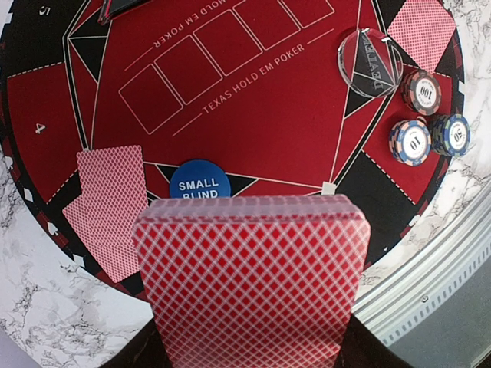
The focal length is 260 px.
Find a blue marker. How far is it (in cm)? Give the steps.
Position in the image: (199, 181)
Edge pixels: (171, 179), (228, 179)
Apparent size = 228 - 171 = 57 px
Physical size: about 4.5 cm
Distance from the camera = focal length * physical size / apparent size = 260 * 4.5 / 57 = 20.5 cm
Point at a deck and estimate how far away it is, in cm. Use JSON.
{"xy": [253, 284], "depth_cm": 6.6}
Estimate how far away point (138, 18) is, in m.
0.164
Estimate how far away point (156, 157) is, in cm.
19.5
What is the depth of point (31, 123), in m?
0.176
